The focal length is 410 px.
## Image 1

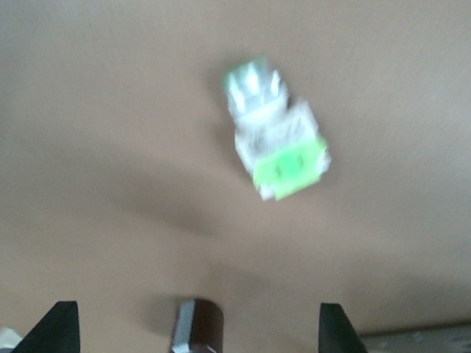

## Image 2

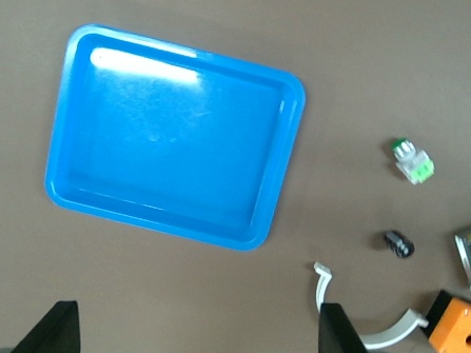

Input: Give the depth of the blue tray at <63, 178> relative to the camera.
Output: approx. 59.7 centimeters
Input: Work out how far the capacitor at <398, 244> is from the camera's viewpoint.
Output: approx. 58.7 centimeters
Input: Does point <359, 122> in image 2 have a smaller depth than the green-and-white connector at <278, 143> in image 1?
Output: no
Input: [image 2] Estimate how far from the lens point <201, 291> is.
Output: approx. 64.3 centimeters
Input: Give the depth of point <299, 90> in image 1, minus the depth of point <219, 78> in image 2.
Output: -36.9 centimeters
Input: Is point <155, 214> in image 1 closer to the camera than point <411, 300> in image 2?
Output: yes
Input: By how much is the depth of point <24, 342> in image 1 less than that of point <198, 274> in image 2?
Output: 51.9 centimeters
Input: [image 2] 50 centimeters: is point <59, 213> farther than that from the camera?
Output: yes
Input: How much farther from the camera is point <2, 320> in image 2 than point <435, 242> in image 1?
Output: 41.3 centimeters
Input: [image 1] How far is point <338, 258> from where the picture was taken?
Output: approx. 23.8 centimeters
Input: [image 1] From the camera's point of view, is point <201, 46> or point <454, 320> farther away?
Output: point <454, 320>
